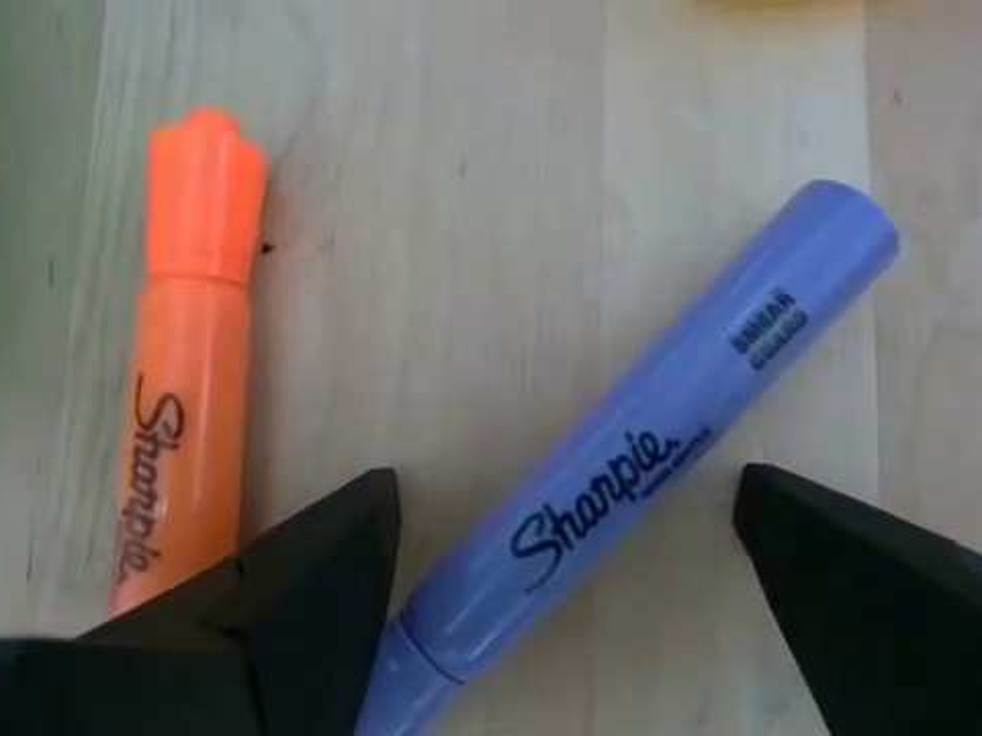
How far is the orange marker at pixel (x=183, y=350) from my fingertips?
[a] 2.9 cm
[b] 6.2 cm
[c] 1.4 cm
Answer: b
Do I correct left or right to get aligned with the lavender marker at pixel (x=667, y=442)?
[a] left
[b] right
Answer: b
